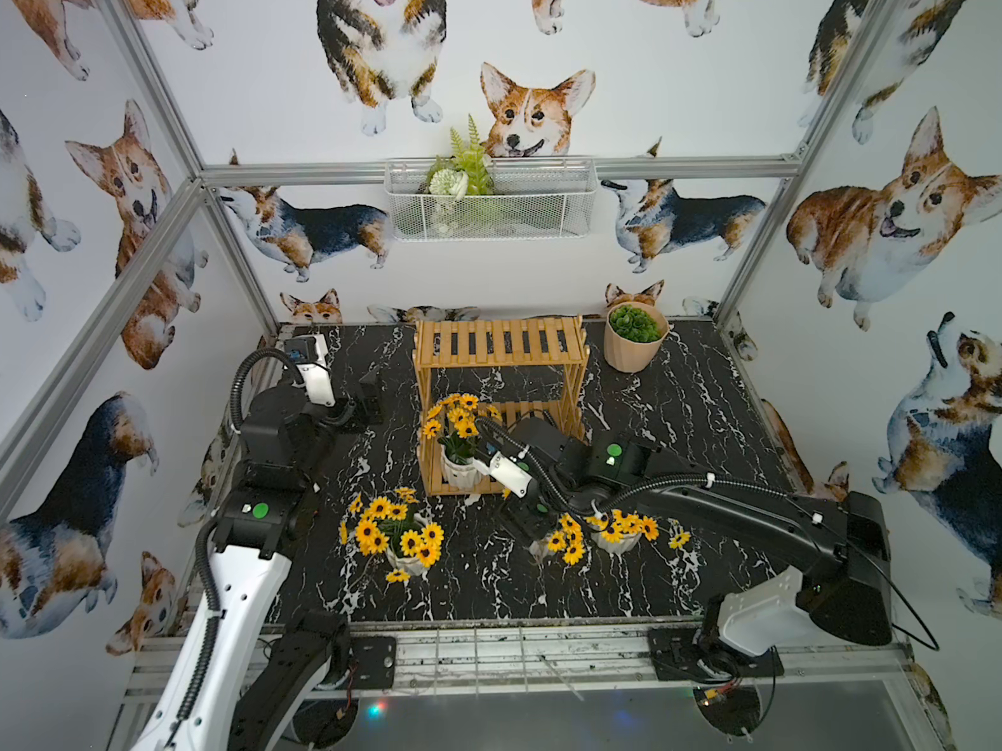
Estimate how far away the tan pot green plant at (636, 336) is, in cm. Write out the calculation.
Opposite edges: (636, 301), (636, 372)
True size ≈ 16.7 cm
Size in the image = 372 - 301 = 71 px
Focal length ≈ 470 px
Distance = focal length × true size / size in the image = 470 × 16.7 / 71 = 110.5 cm
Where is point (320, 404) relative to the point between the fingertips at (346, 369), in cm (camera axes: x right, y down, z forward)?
-0.5, 4.2, -9.8
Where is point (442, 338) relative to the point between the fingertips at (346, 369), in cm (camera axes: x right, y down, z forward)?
13.1, -5.3, 12.8
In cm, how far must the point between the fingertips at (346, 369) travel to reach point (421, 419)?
20.7
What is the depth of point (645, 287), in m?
1.21
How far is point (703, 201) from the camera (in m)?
1.04
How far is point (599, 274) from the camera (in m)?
1.18
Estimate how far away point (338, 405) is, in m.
0.60
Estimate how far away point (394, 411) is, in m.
1.07
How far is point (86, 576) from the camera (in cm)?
66.1
